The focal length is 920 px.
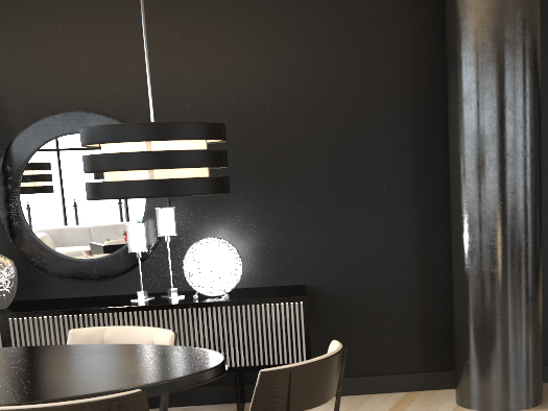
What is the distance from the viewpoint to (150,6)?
602 cm

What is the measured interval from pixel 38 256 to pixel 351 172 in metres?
2.06

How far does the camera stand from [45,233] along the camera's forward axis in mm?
6048

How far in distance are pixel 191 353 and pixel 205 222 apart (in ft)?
7.48

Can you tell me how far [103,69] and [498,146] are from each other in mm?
2472

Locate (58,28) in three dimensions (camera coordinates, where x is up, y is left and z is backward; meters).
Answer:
(1.05, 1.29, -6.02)

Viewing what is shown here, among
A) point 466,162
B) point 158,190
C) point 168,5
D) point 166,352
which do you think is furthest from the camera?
point 168,5

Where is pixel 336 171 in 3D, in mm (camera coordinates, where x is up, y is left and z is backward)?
(215, -405, -6038)

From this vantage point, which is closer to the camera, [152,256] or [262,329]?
[262,329]

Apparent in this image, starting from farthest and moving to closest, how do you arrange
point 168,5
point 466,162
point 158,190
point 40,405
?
1. point 168,5
2. point 466,162
3. point 158,190
4. point 40,405

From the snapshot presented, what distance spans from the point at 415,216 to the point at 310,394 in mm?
2871

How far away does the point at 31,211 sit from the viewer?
604cm

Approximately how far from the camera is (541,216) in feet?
18.0

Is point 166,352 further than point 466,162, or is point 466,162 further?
point 466,162

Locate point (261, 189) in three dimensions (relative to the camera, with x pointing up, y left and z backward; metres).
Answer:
(0.10, 0.08, -6.05)

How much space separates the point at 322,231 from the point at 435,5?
1.58m

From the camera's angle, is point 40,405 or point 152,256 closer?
point 40,405

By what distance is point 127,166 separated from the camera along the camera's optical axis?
3373mm

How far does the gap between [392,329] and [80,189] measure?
219cm

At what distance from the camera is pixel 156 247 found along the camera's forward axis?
606cm

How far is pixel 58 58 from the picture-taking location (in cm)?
603

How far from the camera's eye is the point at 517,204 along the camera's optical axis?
17.6 ft

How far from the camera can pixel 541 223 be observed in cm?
550
